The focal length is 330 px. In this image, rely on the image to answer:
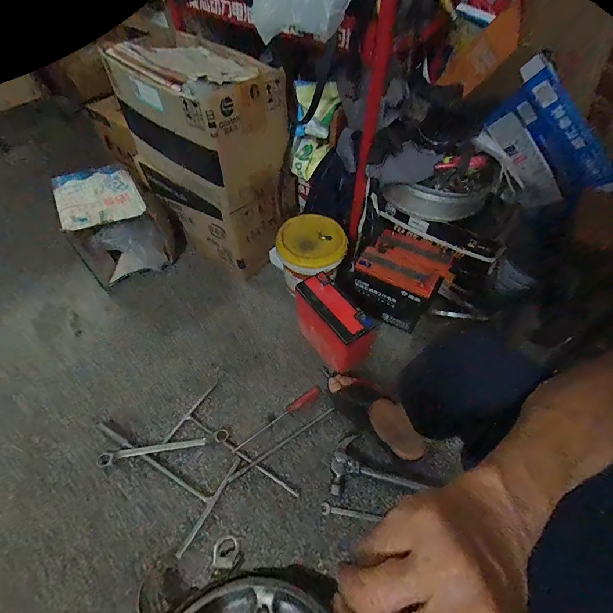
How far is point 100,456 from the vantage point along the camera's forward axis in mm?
668

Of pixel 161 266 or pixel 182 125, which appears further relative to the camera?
pixel 161 266

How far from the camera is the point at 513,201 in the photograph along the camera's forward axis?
82.0 centimetres

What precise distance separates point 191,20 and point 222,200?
0.565 meters

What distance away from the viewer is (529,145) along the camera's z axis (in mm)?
668

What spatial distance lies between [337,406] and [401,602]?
0.594 m

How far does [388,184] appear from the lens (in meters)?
0.786

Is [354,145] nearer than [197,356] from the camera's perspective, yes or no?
Yes

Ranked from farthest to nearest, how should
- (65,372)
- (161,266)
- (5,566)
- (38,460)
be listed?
1. (161,266)
2. (65,372)
3. (38,460)
4. (5,566)

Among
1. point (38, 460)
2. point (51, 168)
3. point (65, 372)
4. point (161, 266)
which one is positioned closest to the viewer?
point (38, 460)

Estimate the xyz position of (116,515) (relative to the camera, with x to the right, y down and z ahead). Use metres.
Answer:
(-0.355, 0.390, 0.617)

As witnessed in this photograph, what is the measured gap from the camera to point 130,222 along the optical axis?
87.0 centimetres

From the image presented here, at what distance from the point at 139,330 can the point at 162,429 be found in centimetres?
28.8

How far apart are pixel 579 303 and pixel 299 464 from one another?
732 mm

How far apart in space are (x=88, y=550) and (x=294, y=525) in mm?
365

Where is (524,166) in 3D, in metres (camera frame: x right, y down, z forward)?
(0.480, -0.307, 0.726)

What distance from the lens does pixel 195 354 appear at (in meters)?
0.822

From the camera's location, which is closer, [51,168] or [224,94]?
[224,94]

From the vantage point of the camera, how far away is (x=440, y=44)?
0.653 meters

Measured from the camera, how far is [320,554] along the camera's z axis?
58.9 cm

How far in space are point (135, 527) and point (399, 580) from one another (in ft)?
2.123

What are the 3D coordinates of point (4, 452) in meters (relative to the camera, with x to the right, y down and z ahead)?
(-0.629, 0.305, 0.688)

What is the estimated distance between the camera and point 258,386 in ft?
2.542
